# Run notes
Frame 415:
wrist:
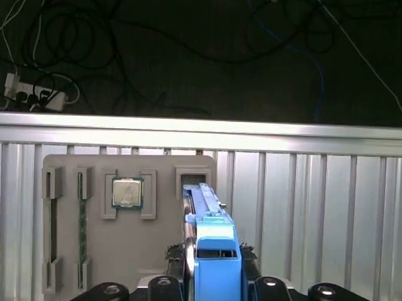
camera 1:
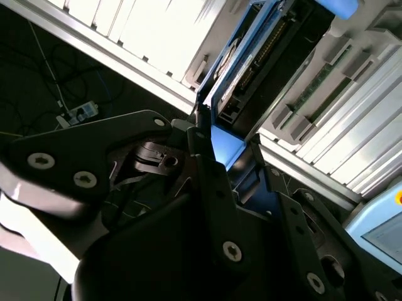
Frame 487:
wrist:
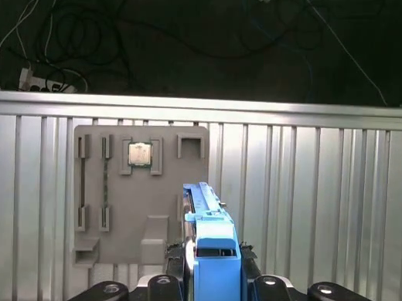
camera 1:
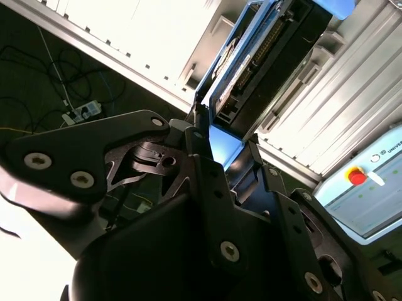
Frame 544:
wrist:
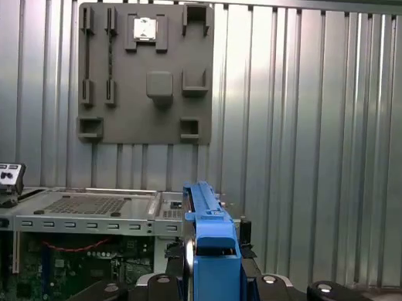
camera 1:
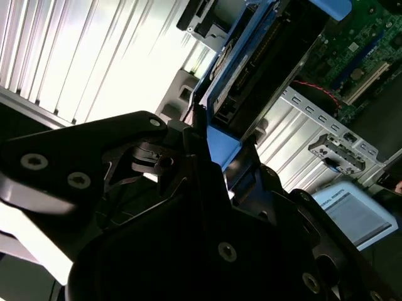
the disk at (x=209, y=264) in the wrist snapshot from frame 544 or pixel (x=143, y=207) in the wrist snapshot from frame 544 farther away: pixel (x=143, y=207) in the wrist snapshot from frame 544
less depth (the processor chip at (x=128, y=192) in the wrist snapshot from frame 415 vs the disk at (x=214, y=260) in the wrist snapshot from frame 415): the disk
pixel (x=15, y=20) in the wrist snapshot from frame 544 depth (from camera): 45.7 centimeters
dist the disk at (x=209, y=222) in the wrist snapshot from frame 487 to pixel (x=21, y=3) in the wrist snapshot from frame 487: 149.1 centimeters
